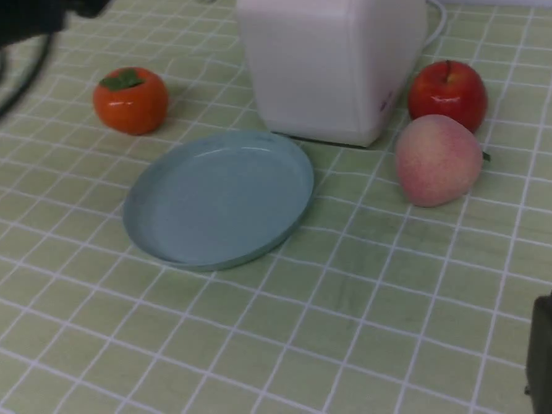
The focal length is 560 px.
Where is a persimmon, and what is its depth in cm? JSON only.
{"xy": [131, 93], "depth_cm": 63.2}
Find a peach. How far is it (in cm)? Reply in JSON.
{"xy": [439, 150], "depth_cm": 48.3}
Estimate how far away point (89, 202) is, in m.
0.61
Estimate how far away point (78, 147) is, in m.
0.69
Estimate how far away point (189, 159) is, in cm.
61.8
